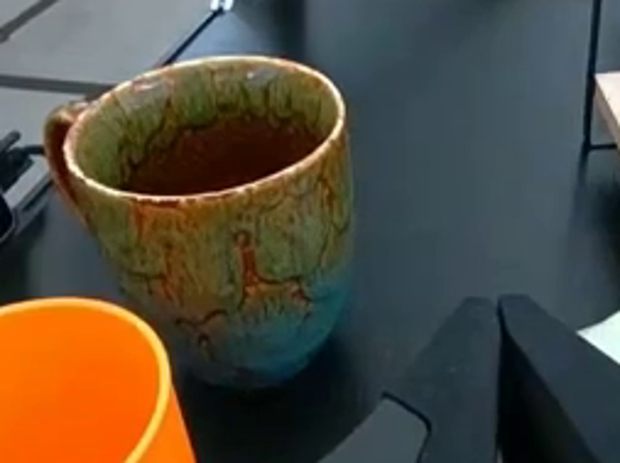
### To slip past the orange mug at (28,405) without contact, should the gripper travel along the right or left part of the frame? Return JSON.
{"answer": "right"}

### If a vertical crop line were drawn between the brown mug at (202,160) and the orange mug at (28,405), which side, right or left, should you keep to retain the brown mug at (202,160)? Return JSON.
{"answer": "right"}

